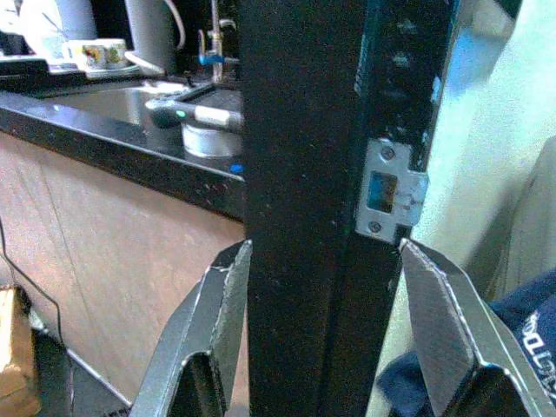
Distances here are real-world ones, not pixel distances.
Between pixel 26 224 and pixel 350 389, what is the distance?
859 mm

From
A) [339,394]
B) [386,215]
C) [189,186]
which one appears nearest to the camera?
[386,215]

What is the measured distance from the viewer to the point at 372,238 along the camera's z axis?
0.23m

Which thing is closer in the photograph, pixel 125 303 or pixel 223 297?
pixel 223 297

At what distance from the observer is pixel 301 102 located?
21.4 cm

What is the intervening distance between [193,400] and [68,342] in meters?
1.20

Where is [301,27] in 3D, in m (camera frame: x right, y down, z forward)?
(0.012, -0.100, 0.195)

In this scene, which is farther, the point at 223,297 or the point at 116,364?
the point at 116,364

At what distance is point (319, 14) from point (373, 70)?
41mm

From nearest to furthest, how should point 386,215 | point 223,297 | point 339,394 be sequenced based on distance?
point 223,297
point 386,215
point 339,394

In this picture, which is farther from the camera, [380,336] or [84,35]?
[84,35]

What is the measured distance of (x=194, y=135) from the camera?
40.2 cm

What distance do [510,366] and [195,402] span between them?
5.9cm

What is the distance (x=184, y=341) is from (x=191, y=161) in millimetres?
333

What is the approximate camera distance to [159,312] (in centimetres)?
60.3

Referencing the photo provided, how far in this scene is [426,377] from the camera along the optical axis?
0.291 feet

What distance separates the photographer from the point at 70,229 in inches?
27.56

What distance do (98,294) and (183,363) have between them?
0.79 metres

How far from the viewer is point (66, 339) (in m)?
1.04

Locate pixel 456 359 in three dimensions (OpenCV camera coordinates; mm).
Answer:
(36, 30, 72)

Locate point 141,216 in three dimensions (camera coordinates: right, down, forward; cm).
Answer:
(-20.1, 1.0, 51.1)

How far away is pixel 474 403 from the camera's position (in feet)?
0.23

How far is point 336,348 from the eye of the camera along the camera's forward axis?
294 millimetres
